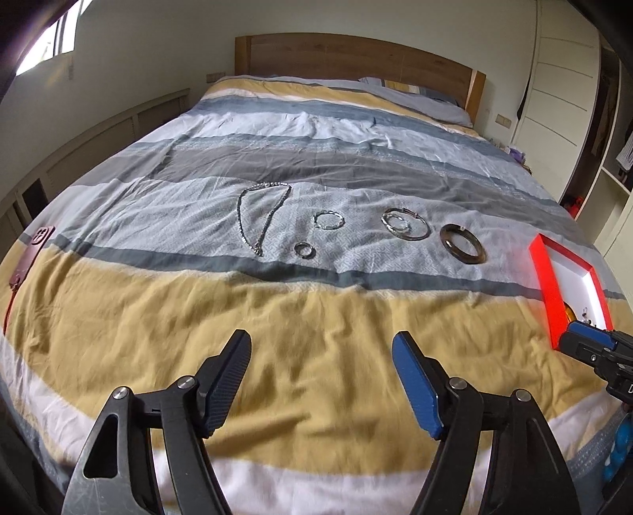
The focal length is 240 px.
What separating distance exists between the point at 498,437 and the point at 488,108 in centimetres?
228.3

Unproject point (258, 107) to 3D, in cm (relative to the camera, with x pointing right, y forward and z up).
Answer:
(-26.7, 84.3, 68.5)

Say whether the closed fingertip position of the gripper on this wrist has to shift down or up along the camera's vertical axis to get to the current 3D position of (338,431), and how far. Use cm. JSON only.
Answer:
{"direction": "down", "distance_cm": 7.5}

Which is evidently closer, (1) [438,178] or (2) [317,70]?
(1) [438,178]

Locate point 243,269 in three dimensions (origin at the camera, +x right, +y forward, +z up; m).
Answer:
(-0.079, 0.237, 0.000)

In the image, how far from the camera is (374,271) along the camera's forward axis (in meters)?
0.26

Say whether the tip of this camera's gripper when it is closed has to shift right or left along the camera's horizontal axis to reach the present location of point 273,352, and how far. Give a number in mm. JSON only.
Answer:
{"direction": "left", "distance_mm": 38}

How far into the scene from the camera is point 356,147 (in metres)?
0.52

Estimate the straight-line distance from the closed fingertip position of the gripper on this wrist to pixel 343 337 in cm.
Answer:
7.2

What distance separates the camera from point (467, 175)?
0.53 metres

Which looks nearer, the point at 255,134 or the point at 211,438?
the point at 211,438

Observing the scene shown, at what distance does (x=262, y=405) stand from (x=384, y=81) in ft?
6.03

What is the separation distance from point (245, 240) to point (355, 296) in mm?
137

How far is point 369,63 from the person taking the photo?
47.65 inches

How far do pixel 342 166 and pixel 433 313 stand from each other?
0.32m

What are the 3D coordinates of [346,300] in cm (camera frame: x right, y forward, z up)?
(2.3, 22.5, -2.8)

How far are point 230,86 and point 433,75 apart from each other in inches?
54.38

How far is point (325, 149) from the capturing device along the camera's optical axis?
488 millimetres

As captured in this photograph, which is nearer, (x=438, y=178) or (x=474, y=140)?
(x=438, y=178)

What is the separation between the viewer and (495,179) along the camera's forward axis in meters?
0.57

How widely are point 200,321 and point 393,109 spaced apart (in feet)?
4.44

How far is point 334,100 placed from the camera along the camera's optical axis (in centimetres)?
104.3

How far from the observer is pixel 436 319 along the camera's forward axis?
0.22 metres

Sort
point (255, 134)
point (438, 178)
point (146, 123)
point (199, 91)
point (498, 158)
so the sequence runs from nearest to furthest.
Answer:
point (438, 178), point (255, 134), point (498, 158), point (146, 123), point (199, 91)

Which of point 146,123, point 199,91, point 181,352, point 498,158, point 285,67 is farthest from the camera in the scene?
point 199,91

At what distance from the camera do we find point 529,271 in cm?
29.0

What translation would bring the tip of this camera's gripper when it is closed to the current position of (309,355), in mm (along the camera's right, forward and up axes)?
(-10, 51, -31)
